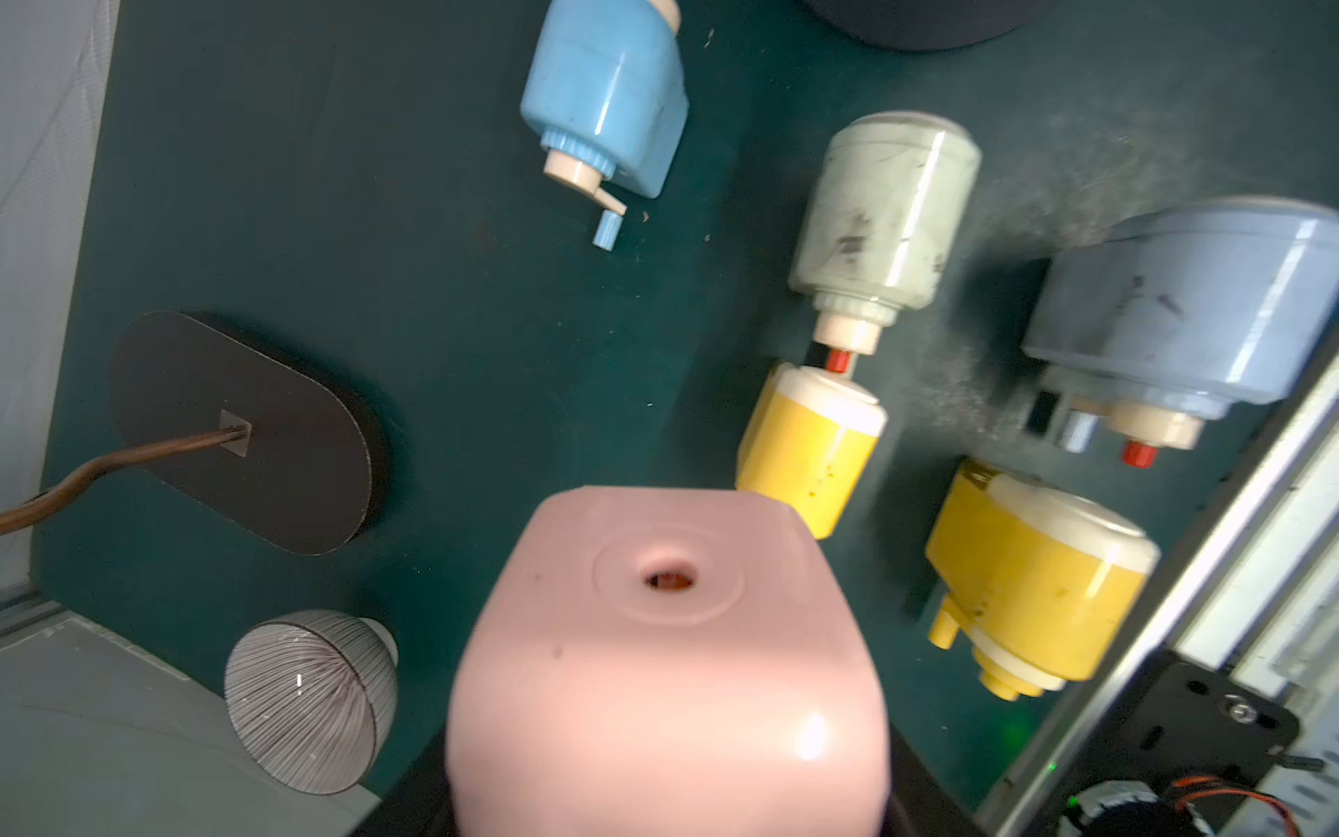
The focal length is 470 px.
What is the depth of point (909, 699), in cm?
28.3
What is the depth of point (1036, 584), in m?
0.187
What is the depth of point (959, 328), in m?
0.252
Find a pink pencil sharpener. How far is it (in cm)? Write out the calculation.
Position in the image: (667, 652)
Opposite edges: (461, 661), (872, 661)
Apparent size = 872 - 461 = 411 px
Physical size ~ 5.6 cm
Depth = focal length * physical size / apparent size = 470 * 5.6 / 411 = 6.4 cm
